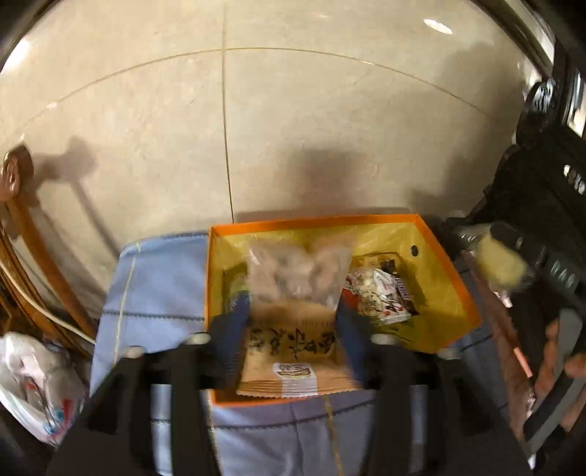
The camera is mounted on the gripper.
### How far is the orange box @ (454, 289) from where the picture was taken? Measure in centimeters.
26.6 cm

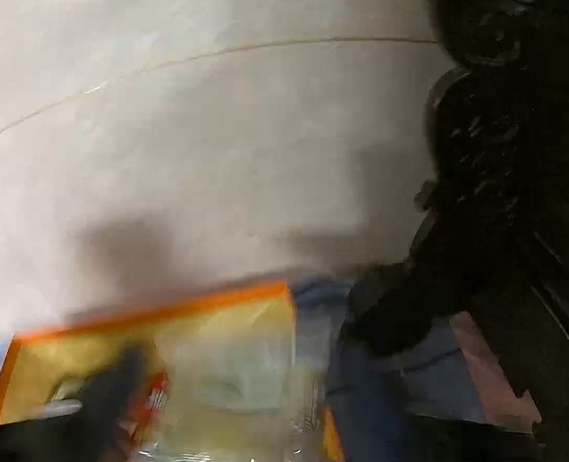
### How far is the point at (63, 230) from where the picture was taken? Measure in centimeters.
32.4 cm

